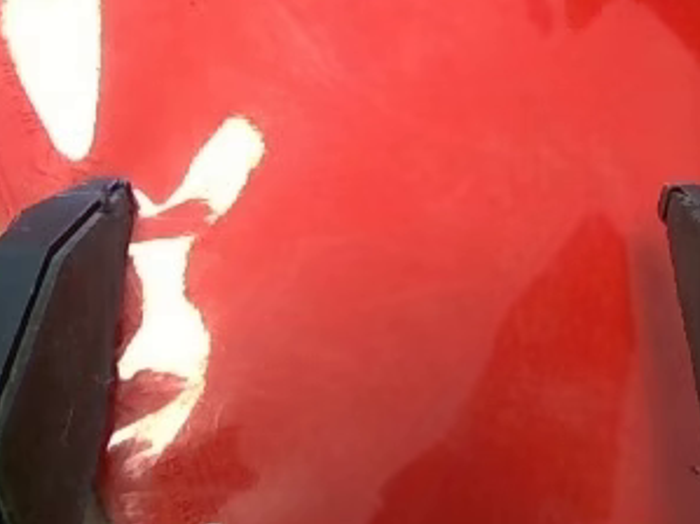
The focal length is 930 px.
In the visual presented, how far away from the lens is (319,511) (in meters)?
0.123

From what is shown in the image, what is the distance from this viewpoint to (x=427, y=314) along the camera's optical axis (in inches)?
5.18

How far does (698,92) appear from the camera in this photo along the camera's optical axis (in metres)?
0.148

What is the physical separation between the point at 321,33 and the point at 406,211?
0.030 metres

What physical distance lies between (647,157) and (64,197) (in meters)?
0.088

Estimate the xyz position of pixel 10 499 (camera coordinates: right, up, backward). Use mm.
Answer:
(-28, -20, -78)

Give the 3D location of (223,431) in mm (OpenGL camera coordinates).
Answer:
(-16, -22, -122)

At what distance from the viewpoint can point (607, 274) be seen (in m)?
0.138

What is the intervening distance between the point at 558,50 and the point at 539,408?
0.182 feet

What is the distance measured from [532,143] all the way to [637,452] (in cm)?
4.7

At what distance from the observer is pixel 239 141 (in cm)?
13.0

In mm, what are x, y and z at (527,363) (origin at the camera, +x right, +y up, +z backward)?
(25, -14, -133)

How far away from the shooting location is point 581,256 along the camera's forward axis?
13.8 centimetres

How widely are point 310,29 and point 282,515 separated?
0.069 metres

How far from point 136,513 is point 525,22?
9.2 centimetres

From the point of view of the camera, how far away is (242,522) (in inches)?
4.78

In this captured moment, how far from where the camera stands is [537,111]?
0.463ft

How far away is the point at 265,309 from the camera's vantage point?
12.6 centimetres
